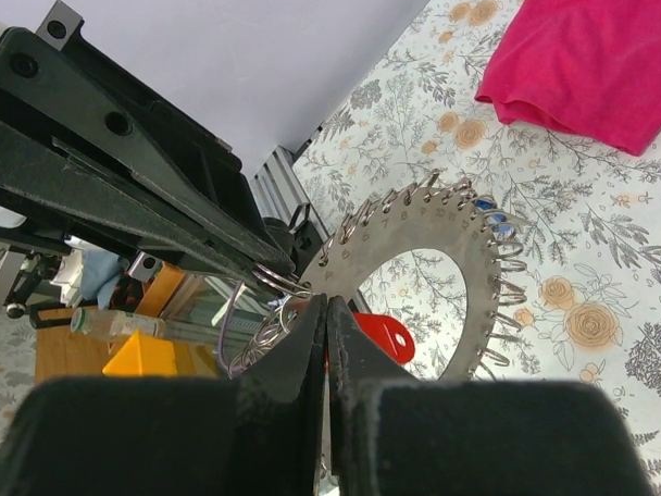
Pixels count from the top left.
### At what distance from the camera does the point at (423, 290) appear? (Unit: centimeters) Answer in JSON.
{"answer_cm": 49.3}

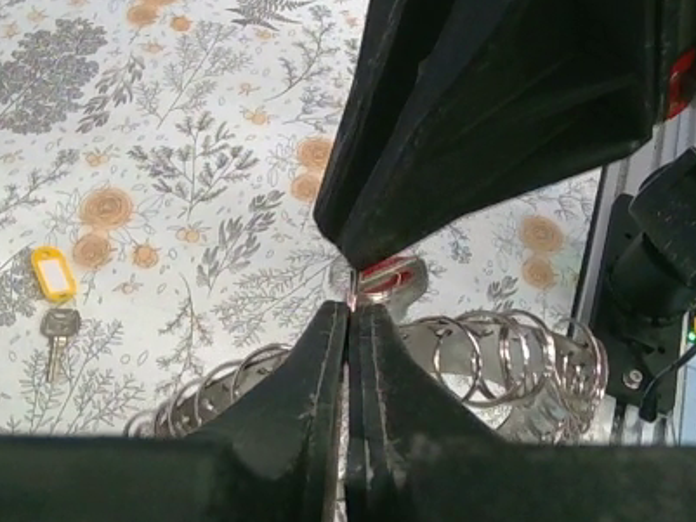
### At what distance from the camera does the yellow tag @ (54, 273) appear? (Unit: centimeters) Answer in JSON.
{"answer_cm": 48.4}

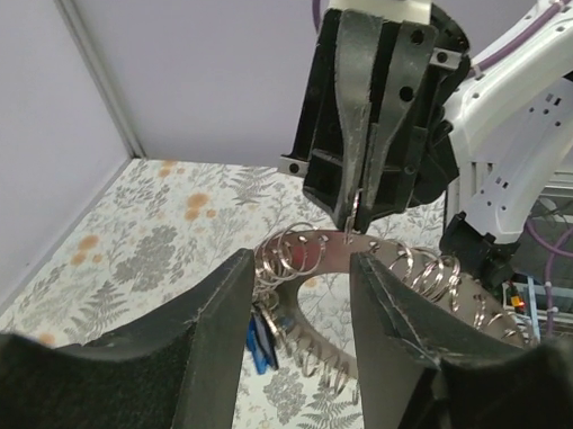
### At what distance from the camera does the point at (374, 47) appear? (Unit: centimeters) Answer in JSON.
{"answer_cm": 21.3}

